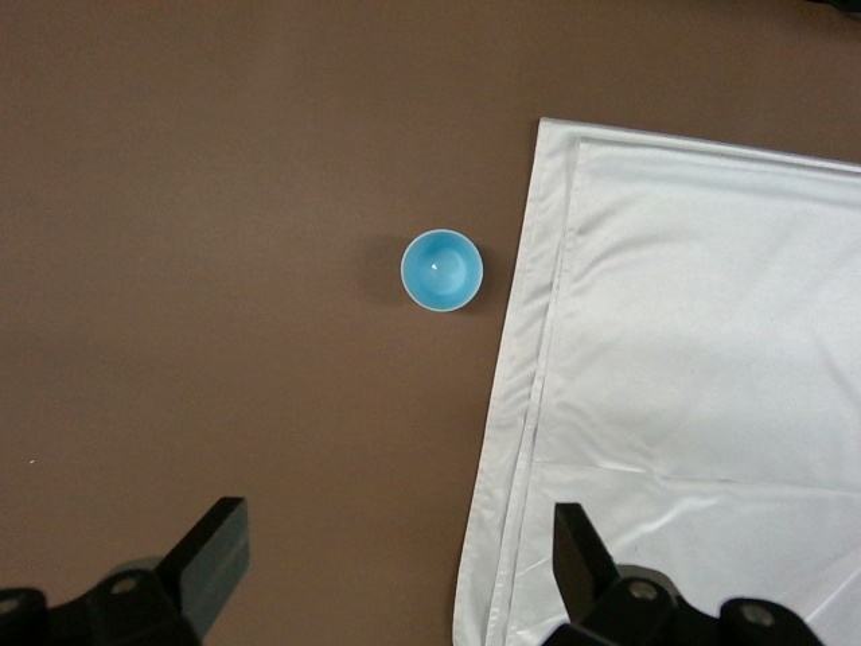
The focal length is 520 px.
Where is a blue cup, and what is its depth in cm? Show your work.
Position in the image: (440, 265)
Opposite edges: (441, 229), (441, 311)
Apparent size = 311 − 229 = 82 px
Real size ≈ 8.5 cm
Distance from the camera = focal length × real size / apparent size = 520 × 8.5 / 82 = 53.9 cm
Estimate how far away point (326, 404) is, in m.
0.587
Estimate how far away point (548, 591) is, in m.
0.598
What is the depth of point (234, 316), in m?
0.580
